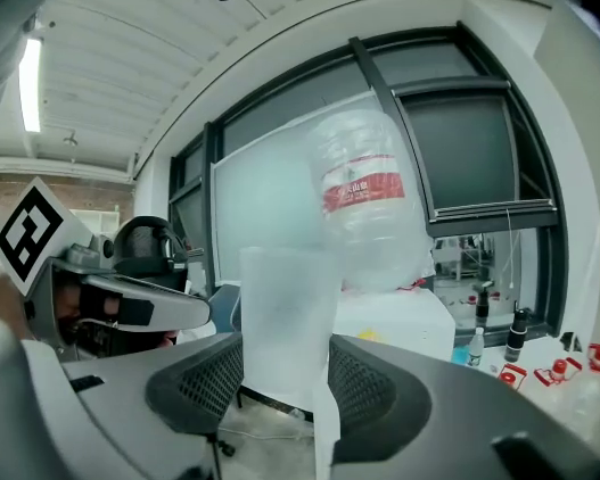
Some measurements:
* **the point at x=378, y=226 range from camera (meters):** 0.335
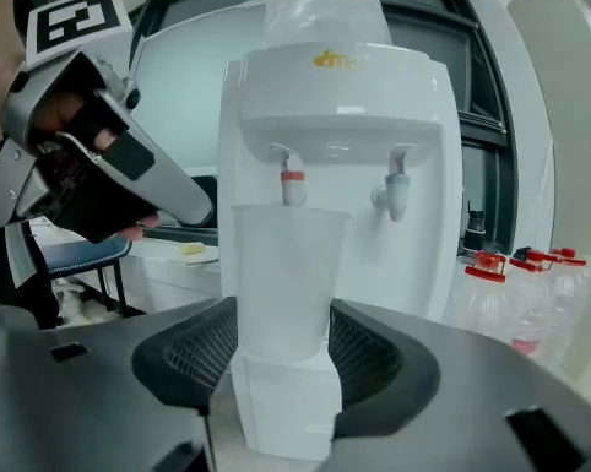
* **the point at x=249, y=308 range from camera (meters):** 0.089
